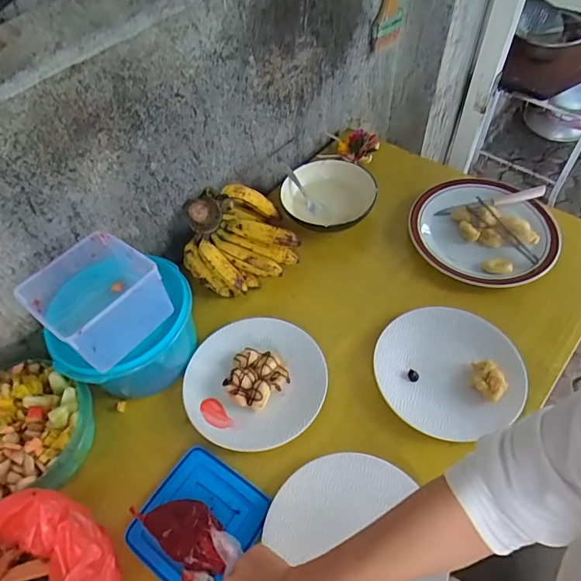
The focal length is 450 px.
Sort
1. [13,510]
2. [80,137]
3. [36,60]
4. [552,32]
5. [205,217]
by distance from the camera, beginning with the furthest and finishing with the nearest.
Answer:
[552,32], [205,217], [80,137], [36,60], [13,510]

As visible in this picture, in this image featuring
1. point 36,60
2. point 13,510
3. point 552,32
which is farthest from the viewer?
point 552,32

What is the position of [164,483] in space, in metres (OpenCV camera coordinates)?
(-0.163, 0.248, 0.580)

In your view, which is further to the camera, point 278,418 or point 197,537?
point 278,418

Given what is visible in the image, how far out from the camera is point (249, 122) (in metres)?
0.82

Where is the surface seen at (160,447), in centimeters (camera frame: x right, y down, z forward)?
(-17.7, 21.5, 61.6)

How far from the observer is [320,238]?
2.723ft

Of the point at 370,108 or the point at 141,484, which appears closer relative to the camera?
the point at 141,484

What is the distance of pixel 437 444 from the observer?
585mm

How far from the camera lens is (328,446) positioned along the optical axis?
0.61 meters

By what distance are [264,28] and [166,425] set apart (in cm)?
65.5

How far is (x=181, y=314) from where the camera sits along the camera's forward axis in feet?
2.20

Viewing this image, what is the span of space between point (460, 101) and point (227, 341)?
37.44 inches

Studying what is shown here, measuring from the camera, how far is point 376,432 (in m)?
0.61

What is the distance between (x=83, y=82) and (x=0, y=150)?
0.13 metres

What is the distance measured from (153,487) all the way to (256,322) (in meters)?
0.27

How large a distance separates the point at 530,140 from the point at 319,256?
170.2cm

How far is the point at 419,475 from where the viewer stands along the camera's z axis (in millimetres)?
584

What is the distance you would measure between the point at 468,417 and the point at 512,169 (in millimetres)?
1756

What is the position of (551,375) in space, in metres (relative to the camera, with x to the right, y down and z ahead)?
(0.356, 0.117, 0.614)

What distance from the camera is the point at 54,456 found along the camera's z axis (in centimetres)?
54.9

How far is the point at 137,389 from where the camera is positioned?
65.9cm

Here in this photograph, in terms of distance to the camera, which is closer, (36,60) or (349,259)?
(36,60)
